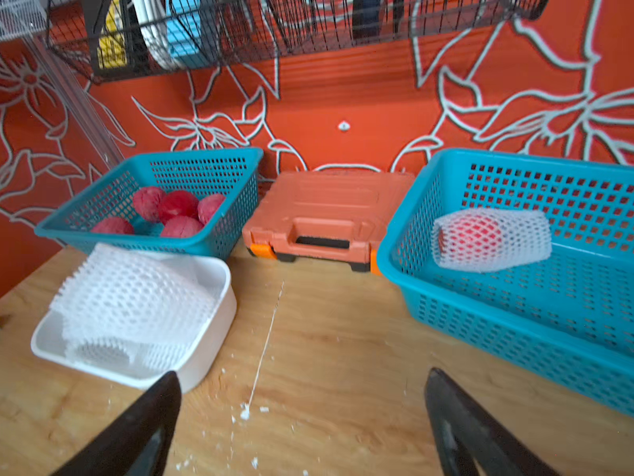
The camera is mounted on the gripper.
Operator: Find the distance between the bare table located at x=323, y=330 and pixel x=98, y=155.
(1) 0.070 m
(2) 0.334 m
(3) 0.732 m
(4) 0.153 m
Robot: (3) 0.732 m
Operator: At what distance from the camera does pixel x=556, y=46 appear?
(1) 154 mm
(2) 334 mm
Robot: (2) 334 mm
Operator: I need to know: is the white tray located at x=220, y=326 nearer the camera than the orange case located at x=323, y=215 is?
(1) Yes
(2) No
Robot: (1) Yes
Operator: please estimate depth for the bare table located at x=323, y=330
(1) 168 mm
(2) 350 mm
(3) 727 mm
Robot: (2) 350 mm
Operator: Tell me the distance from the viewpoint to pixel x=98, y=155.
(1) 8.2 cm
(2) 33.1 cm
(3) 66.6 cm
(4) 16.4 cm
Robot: (3) 66.6 cm
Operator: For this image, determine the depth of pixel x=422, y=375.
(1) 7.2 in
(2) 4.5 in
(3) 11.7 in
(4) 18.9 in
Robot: (3) 11.7 in
